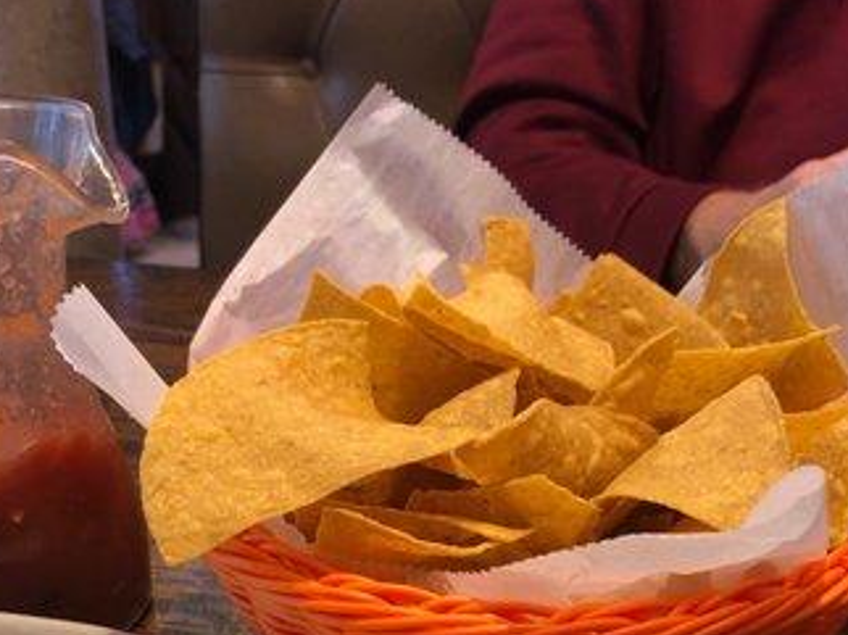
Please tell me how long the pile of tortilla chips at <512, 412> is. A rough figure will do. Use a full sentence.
At full length, the pile of tortilla chips at <512, 412> measures close to 20 centimeters.
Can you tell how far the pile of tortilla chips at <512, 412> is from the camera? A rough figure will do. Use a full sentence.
The estimated depth of the pile of tortilla chips at <512, 412> from the camera is 58 centimeters.
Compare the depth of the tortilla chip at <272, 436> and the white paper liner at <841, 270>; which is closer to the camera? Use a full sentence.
For the tortilla chip at <272, 436> versus the white paper liner at <841, 270>, closer to the camera is the tortilla chip.
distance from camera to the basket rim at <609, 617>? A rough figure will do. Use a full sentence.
The camera is separated from the basket rim at <609, 617> by 50 centimeters.
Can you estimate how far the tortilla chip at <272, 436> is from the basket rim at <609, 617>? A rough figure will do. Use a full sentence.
Measured point to point, the basket rim at <609, 617> and the tortilla chip at <272, 436> are 11 centimeters apart.
